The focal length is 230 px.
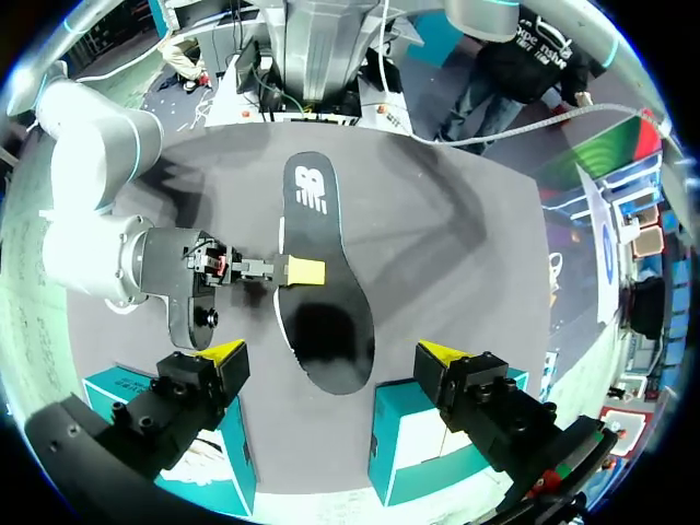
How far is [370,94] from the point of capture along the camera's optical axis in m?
0.809

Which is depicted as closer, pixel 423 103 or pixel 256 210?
pixel 256 210

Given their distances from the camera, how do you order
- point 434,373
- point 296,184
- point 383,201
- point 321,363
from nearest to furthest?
point 434,373 → point 321,363 → point 296,184 → point 383,201

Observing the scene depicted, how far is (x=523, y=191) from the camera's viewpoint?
0.631 m

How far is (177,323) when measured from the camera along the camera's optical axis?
0.528ft

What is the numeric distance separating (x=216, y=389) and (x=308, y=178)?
221 millimetres

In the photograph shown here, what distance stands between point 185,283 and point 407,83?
226.9 cm

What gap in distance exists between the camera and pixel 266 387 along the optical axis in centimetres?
41.1

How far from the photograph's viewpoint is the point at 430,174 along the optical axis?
1.785 feet

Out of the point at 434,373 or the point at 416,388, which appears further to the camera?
the point at 416,388

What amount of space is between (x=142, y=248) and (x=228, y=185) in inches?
13.13

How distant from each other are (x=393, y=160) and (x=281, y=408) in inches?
24.81

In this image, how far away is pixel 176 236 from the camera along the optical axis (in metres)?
0.169

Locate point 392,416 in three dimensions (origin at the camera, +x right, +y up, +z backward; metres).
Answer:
(0.092, -0.283, -0.349)

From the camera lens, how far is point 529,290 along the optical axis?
0.580 m

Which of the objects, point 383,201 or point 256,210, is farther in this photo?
point 383,201

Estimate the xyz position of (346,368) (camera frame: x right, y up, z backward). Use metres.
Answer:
(0.004, -0.106, -0.214)

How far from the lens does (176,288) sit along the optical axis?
163 millimetres

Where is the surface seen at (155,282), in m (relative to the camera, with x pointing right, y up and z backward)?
(-0.168, -0.019, -0.159)

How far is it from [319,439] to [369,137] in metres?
0.737

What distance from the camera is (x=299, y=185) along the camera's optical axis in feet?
0.777

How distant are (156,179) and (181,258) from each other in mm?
448

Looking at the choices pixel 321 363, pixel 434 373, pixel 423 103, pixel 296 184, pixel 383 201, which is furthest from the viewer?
pixel 423 103
